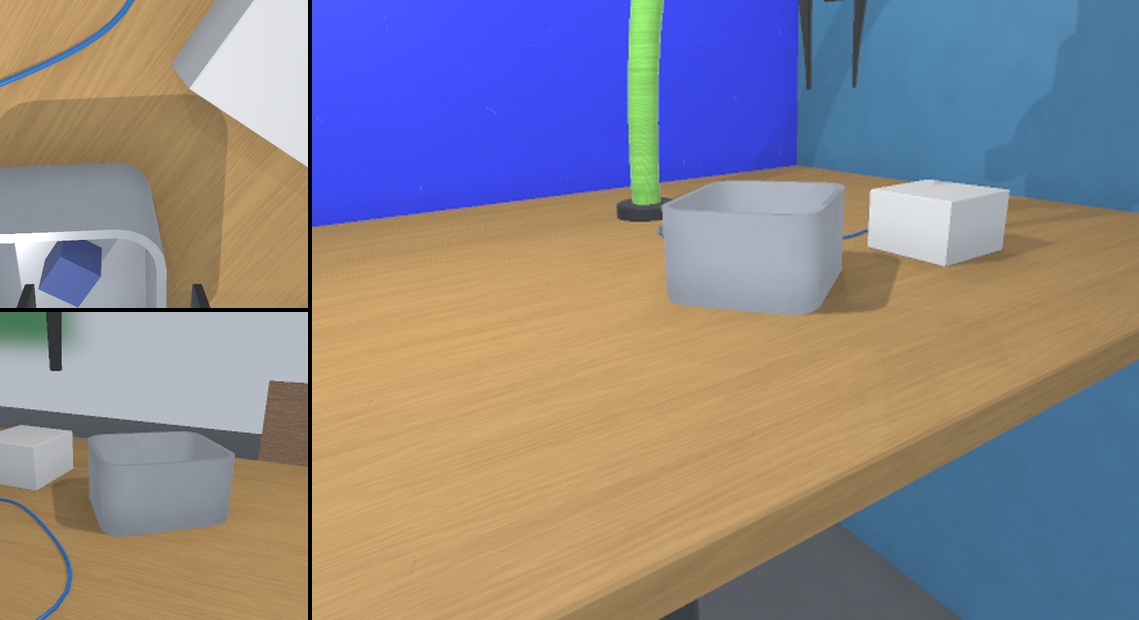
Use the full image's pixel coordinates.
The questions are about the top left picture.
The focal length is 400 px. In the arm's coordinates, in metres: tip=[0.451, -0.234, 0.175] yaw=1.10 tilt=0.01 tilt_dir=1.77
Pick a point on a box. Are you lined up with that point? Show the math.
Box: at (279, 58)
Going straight down, the gripper lands at: (110, 114)
Gap right in the image ≈ 0.084 m
Gap up in the image ≈ 0.051 m
Image right, in the arm's axes = (cos(yaw), sin(yaw)) = (cos(1.10), sin(1.10)) = (0.454, 0.891)
Image up, in the arm's axes = (-sin(yaw), cos(yaw)) = (-0.891, 0.454)
Move = gap right * image right + gap up * image up = 0.084 * (0.454, 0.891) + 0.051 * (-0.891, 0.454) = (-0.007, 0.098) m
Goal = tip + move = (0.451, -0.234) + (-0.007, 0.098) = (0.444, -0.136) m
Distance to move = sqrt((-0.007)^2 + 0.098^2) = 0.098 m
Lined up (within 0.02 m)? 0.098 >= 0.02, so no
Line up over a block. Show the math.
Block: at (71, 270)
Going straight down, the gripper lands at: (110, 114)
Gap right in the image ≈ -0.027 m
Gap up in the image ≈ -0.103 m
Image right, in the arm's axes = (cos(yaw), sin(yaw)) = (cos(1.10), sin(1.10)) = (0.454, 0.891)
Image up, in the arm's axes = (-sin(yaw), cos(yaw)) = (-0.891, 0.454)
Move = gap right * image right + gap up * image up = -0.027 * (0.454, 0.891) + (-0.103) * (-0.891, 0.454) = (0.080, -0.071) m
Goal = tip + move = (0.451, -0.234) + (0.080, -0.071) = (0.531, -0.305) m
Distance to move = sqrt(0.080^2 + (-0.071)^2) = 0.107 m
Lined up already (within 0.02 m)? 0.107 >= 0.02, so no
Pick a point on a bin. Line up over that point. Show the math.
Bin: at (40, 218)
Going straight down, the gripper lands at: (110, 114)
Gap right in the image ≈ -0.040 m
Gap up in the image ≈ -0.038 m
Image right, in the arm's axes = (cos(yaw), sin(yaw)) = (cos(1.10), sin(1.10)) = (0.454, 0.891)
Image up, in the arm's axes = (-sin(yaw), cos(yaw)) = (-0.891, 0.454)
Move = gap right * image right + gap up * image up = -0.040 * (0.454, 0.891) + (-0.038) * (-0.891, 0.454) = (0.016, -0.053) m
Goal = tip + move = (0.451, -0.234) + (0.016, -0.053) = (0.467, -0.287) m
Distance to move = sqrt(0.016^2 + (-0.053)^2) = 0.055 m
Lined up already (within 0.02 m)? 0.055 >= 0.02, so no
